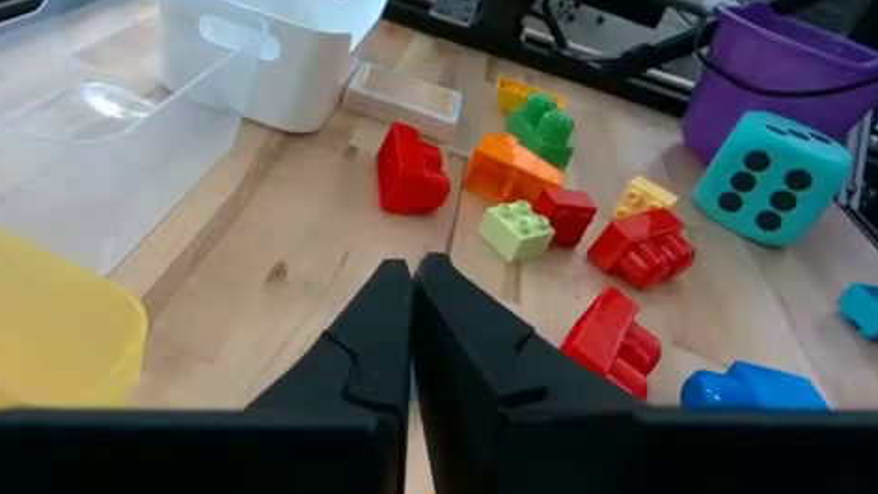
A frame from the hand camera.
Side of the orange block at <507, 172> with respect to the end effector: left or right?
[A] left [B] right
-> B
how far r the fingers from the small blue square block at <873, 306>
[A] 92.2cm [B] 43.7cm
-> B
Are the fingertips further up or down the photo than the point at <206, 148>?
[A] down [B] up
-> A
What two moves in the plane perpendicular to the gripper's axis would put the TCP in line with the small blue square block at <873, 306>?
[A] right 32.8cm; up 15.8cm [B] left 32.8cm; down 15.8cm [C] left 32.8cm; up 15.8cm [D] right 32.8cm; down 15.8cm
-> D
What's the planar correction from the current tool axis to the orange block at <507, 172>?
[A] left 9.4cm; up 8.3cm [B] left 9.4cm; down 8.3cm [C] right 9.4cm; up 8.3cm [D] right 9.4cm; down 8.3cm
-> D
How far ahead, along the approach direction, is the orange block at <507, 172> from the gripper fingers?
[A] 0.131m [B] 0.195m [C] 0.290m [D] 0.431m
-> C
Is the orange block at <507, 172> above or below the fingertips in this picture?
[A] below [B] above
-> B
